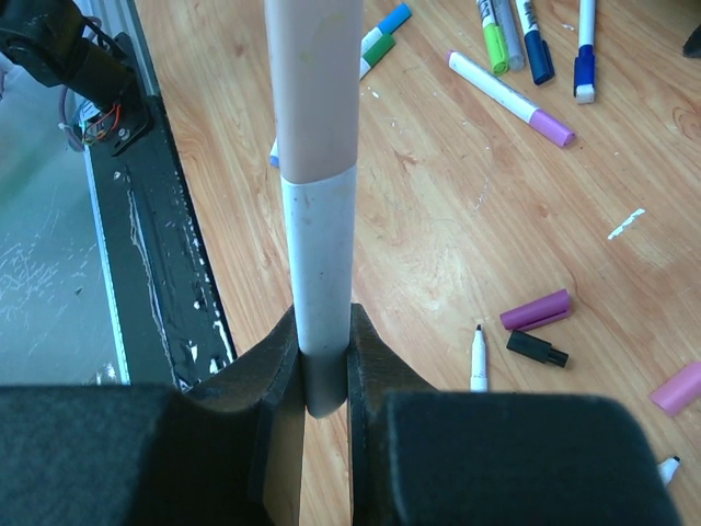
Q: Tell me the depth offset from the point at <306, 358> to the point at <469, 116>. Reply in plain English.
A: Behind the point at <306, 358>, at a greater camera distance, sits the point at <469, 116>, by 224 millimetres.
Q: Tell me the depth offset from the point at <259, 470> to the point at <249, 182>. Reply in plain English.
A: Behind the point at <259, 470>, at a greater camera distance, sits the point at <249, 182>, by 350 millimetres.
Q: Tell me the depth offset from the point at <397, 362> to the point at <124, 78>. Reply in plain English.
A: Behind the point at <397, 362>, at a greater camera distance, sits the point at <124, 78>, by 432 millimetres.
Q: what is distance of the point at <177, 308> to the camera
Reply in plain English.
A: The camera's distance to the point at <177, 308> comes out to 406 millimetres.
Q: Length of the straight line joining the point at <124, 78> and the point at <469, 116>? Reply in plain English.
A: The 3D distance between the point at <124, 78> and the point at <469, 116> comes to 438 millimetres.
